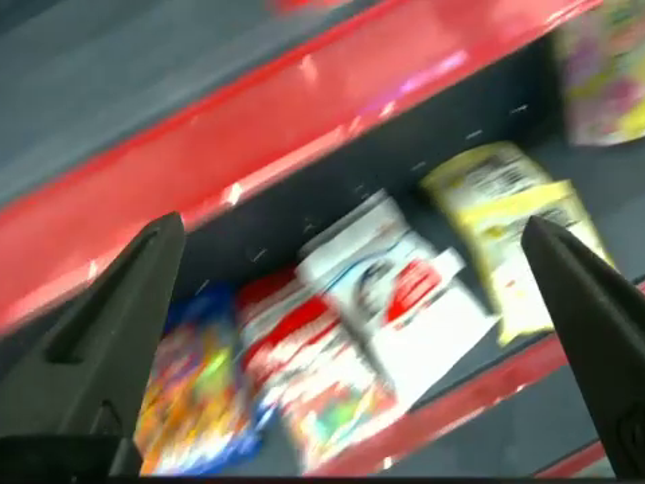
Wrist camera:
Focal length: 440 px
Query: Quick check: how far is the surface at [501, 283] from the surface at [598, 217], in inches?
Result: 6.4 inches
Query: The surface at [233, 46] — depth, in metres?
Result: 0.186 metres
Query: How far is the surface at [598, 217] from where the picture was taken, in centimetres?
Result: 54.5 centimetres
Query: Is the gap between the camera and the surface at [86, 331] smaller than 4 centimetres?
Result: No
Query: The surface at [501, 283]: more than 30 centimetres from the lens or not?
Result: Yes
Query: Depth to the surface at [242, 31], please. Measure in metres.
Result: 0.193 metres
